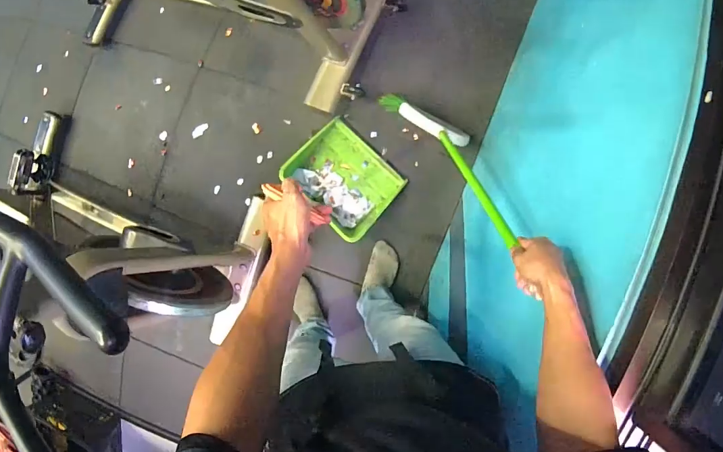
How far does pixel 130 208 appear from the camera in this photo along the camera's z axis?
134.8 cm

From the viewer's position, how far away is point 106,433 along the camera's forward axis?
4.092 feet

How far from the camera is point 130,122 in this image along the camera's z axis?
1301 millimetres

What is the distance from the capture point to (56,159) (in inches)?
52.30

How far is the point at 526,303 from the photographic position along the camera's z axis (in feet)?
2.399

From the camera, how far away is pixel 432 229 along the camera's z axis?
4.490 feet

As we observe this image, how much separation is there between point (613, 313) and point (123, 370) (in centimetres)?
167.3

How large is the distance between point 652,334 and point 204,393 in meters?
0.502

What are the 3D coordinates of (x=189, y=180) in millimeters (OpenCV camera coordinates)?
(-588, -158, 1328)

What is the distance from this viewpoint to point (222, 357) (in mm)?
383

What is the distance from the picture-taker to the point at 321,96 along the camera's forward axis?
119.4cm

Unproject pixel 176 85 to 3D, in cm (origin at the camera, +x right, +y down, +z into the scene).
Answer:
(-65.7, -48.9, 129.9)

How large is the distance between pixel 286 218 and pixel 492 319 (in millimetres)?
506

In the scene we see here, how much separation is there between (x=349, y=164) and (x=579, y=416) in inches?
42.10

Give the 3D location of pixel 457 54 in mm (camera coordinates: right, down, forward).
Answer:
(301, -568, 1263)

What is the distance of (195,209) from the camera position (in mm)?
1329
